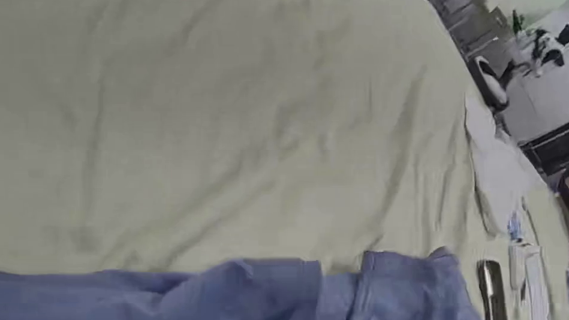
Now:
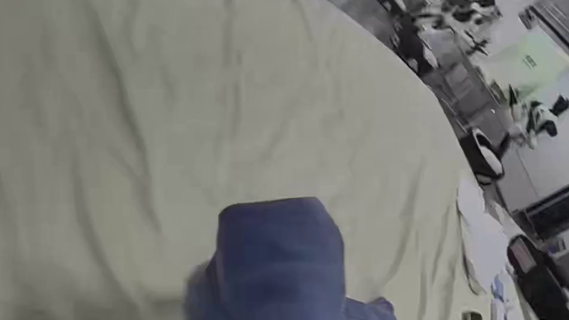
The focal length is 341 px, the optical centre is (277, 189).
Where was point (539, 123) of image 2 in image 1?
[545, 52]
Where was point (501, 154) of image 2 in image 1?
[505, 83]
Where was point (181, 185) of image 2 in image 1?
[7, 96]
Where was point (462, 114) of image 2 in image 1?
[463, 41]
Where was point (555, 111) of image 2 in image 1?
[562, 40]
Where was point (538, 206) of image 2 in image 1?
[544, 139]
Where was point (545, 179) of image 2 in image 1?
[551, 111]
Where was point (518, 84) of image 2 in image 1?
[522, 10]
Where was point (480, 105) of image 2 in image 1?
[481, 32]
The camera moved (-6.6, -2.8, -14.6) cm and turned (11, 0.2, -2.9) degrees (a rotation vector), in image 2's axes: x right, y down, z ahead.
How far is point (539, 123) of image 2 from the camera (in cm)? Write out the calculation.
Same point in image 1: (545, 52)
Lens distortion: too large to triangulate
Estimated depth ≈ 322.3 cm
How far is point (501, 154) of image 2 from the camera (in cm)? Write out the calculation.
Same point in image 1: (505, 83)
Lens distortion: too large to triangulate
Estimated depth ≈ 382.6 cm
